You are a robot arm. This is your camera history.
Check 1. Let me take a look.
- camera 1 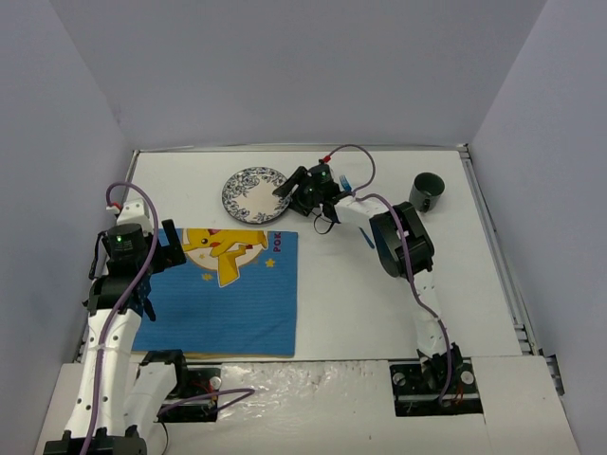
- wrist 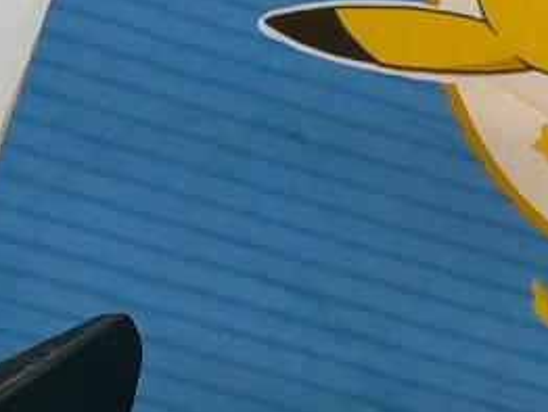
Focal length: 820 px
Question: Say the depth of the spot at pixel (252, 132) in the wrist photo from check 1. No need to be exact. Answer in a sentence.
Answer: From the lens, the spot at pixel (252, 132) in the wrist photo from check 1 is about 13 inches away.

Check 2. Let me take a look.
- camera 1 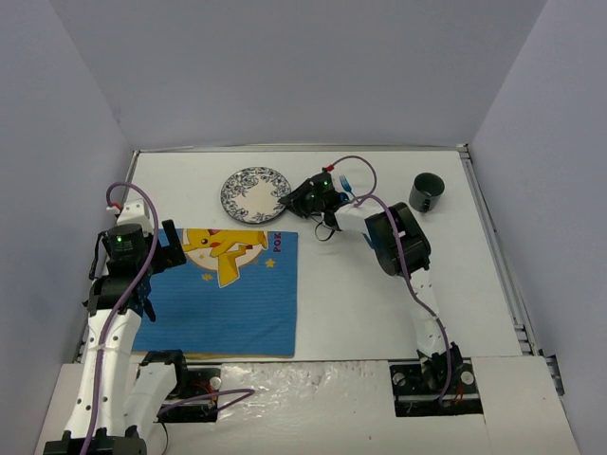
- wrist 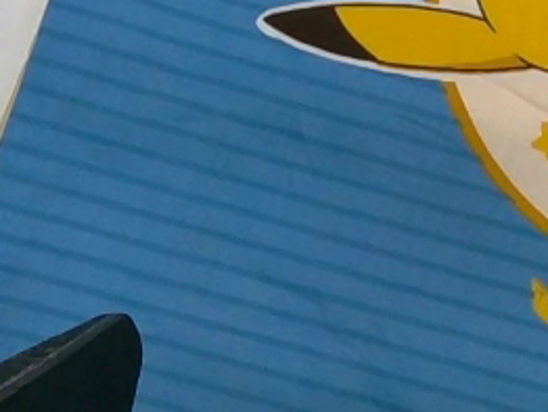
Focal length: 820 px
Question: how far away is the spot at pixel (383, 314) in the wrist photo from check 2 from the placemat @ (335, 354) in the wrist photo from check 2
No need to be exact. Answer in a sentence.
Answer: From the placemat @ (335, 354) in the wrist photo from check 2 to the spot at pixel (383, 314) in the wrist photo from check 2 it is 1 inch.

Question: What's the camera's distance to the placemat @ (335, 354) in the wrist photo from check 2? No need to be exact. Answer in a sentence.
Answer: The z-distance from the camera to the placemat @ (335, 354) in the wrist photo from check 2 is 12 inches.

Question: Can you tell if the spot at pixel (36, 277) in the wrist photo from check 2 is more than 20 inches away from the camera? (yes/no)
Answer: No

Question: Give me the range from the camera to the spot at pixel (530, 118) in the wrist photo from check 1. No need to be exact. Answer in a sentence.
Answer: The spot at pixel (530, 118) in the wrist photo from check 1 has a depth from the camera of 12 inches.

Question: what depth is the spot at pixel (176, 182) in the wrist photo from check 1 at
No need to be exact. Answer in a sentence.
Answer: From where the picture was taken, the spot at pixel (176, 182) in the wrist photo from check 1 is about 13 inches away.

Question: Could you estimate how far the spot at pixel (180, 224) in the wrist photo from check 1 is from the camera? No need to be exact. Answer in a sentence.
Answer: Measured from the camera, the spot at pixel (180, 224) in the wrist photo from check 1 is 13 inches away.

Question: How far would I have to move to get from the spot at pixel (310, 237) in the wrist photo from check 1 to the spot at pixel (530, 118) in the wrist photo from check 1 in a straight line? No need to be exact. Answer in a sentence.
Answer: The distance of the spot at pixel (310, 237) in the wrist photo from check 1 from the spot at pixel (530, 118) in the wrist photo from check 1 is about 4 inches.

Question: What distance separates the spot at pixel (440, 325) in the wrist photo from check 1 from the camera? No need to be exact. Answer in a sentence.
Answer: The camera is separated from the spot at pixel (440, 325) in the wrist photo from check 1 by 12 inches.

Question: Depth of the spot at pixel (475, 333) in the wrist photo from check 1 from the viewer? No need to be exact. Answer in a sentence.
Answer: The distance between the lens and the spot at pixel (475, 333) in the wrist photo from check 1 is 12 inches.

